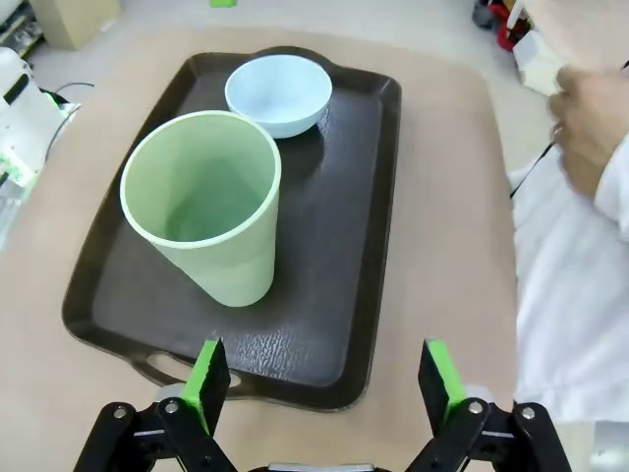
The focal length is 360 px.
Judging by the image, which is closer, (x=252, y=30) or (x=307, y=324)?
(x=307, y=324)

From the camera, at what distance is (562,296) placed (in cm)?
28.0

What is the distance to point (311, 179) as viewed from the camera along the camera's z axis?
37.1cm

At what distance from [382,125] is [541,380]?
336 millimetres

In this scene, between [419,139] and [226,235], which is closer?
[226,235]

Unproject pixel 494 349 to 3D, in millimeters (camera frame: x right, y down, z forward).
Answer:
(174, 100, 309)

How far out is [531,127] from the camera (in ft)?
5.438

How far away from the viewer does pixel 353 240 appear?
1.131 feet

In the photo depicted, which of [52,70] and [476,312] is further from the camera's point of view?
[52,70]

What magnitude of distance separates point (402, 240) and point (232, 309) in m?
0.178

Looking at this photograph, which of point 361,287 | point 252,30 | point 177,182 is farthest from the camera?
point 252,30

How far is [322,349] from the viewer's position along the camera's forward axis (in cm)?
30.0

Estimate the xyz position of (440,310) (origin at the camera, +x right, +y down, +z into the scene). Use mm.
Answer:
(119, 61, 324)

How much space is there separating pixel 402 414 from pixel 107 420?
261mm

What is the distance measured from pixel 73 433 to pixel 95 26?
2.672 m

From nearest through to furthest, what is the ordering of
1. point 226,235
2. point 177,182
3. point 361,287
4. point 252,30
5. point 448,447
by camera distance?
point 448,447 → point 226,235 → point 177,182 → point 361,287 → point 252,30

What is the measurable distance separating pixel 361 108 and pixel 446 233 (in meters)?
0.188

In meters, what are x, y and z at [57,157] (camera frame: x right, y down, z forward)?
(-0.345, -0.119, 0.378)

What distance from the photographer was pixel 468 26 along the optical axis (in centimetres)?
203.7

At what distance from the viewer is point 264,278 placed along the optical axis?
27.4 centimetres

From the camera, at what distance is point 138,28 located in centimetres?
186.1

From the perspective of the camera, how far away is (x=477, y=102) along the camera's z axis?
0.451 metres

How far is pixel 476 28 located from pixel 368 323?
8.640ft
